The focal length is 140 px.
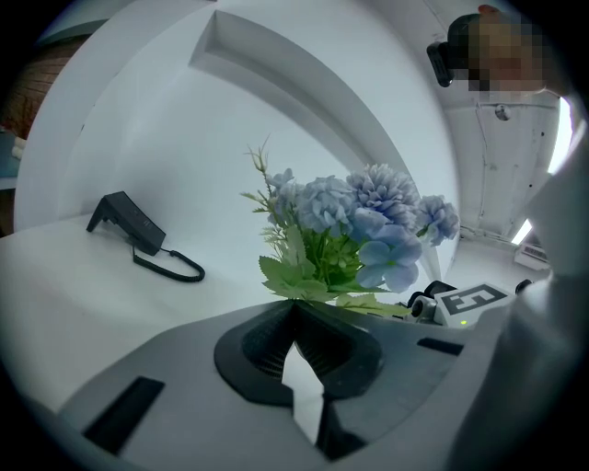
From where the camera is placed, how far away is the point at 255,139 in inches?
15.65

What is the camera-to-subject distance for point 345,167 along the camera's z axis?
565mm

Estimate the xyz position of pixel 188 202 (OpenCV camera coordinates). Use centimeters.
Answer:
(-32.3, -9.2, 35.8)

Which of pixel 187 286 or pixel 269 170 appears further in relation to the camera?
pixel 269 170

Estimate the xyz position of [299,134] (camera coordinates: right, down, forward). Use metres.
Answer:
(0.019, -0.364, 0.451)

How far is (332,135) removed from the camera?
0.504m

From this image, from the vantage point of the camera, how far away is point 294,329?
0.096m

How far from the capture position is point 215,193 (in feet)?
1.273

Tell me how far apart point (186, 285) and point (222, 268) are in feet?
0.544

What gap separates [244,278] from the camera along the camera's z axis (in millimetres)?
449

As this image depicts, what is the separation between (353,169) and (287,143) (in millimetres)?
334

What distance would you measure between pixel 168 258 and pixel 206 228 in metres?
0.145

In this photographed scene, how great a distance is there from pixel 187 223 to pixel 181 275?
0.184 metres

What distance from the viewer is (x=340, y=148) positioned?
533 millimetres

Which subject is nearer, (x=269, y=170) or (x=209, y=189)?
(x=209, y=189)

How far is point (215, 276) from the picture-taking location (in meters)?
0.359

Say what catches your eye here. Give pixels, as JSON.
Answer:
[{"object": "blue flowers", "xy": [363, 216]}]

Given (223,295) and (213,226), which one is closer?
(223,295)
